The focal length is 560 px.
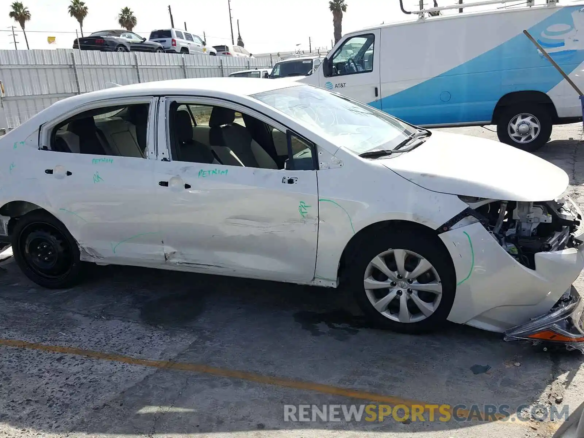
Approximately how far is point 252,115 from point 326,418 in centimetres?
216

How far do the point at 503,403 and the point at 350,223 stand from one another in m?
1.40

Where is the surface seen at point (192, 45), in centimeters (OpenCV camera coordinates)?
(-582, -1021, 3291)

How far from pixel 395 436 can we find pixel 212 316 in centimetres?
190

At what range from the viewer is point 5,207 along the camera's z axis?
15.9 feet

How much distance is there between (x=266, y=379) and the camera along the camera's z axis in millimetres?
3406

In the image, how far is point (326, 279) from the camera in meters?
3.92

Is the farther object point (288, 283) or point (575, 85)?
point (575, 85)

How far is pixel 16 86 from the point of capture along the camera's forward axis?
55.2ft

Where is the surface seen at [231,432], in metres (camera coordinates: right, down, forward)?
(-0.32, 1.12, 2.94)

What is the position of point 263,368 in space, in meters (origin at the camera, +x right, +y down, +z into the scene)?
(-0.18, 0.94, 3.54)

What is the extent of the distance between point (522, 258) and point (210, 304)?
2.38 metres

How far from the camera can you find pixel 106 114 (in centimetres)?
468

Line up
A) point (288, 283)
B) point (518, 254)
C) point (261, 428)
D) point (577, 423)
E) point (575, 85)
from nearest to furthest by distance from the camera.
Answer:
point (577, 423), point (261, 428), point (518, 254), point (288, 283), point (575, 85)

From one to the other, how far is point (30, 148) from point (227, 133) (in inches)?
64.9

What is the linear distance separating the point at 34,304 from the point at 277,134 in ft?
8.18

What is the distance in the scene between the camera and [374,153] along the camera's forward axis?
3.83 m

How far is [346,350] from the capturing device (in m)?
3.69

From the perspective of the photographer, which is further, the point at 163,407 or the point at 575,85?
the point at 575,85

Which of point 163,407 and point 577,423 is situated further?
point 163,407

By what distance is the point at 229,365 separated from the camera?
142 inches

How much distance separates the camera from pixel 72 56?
1948 centimetres

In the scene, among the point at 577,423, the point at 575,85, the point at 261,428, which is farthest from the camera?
the point at 575,85
